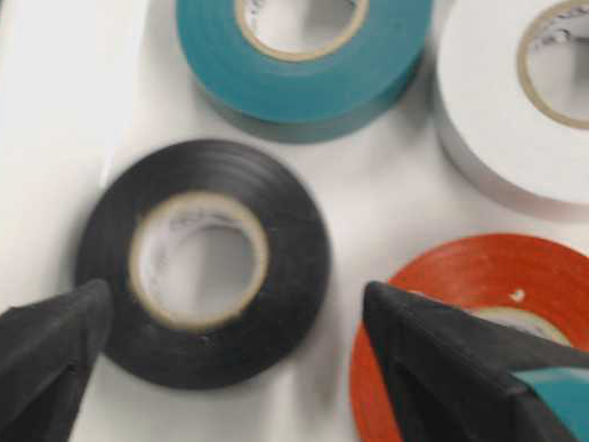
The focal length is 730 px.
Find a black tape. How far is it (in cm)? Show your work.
Position in the image: (222, 354)
Edges: (157, 152), (252, 375)
Apparent size = sqrt((252 - 157)^2 + (375 - 152)^2) = 242 px
Physical size: about 6.2 cm
Distance from the camera = focal length * physical size / apparent size = 730 * 6.2 / 242 = 18.7 cm
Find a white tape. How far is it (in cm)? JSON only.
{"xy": [522, 154], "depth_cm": 17.8}
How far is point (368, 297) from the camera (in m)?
0.16
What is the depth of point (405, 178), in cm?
19.9
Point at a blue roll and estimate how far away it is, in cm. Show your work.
Position in the image: (327, 96)
Edges: (193, 70), (414, 70)
Apparent size = 414 - 193 = 221 px
Physical size: about 5.9 cm
Distance from the camera = focal length * physical size / apparent size = 730 * 5.9 / 221 = 19.5 cm
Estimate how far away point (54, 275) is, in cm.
20.4
